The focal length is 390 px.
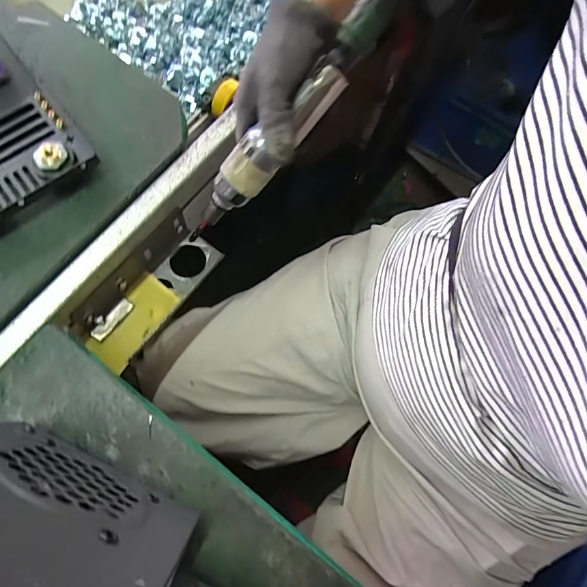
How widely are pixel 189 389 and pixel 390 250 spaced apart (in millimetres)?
290

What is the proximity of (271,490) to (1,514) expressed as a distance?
35.44 inches

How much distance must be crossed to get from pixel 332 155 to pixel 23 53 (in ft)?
2.854

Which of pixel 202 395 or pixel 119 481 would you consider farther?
pixel 202 395

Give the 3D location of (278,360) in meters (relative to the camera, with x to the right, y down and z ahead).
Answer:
(-0.019, 0.081, 0.474)

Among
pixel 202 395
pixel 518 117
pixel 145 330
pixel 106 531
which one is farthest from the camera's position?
pixel 518 117

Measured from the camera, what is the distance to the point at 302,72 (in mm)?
287

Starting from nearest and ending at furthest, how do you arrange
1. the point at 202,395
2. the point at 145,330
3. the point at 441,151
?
the point at 145,330
the point at 202,395
the point at 441,151

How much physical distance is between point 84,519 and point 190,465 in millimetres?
119

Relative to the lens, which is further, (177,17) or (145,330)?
(177,17)

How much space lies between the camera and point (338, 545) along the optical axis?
44.6 cm

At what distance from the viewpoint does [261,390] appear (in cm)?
49.1

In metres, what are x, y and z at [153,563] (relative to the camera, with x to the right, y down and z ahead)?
(-0.065, 0.124, 0.178)

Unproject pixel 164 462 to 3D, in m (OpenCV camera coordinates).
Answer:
(-0.099, 0.129, 0.295)

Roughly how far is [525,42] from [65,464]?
1.134 m

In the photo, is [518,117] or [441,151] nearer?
[518,117]

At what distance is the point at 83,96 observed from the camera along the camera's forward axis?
384 millimetres

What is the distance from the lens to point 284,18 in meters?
0.274

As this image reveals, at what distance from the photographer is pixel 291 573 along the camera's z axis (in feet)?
0.933

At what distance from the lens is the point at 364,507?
465 mm

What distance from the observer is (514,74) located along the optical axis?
3.106ft

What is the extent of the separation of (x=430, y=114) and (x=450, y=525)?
97.8 centimetres

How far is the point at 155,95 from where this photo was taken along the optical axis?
38.5cm
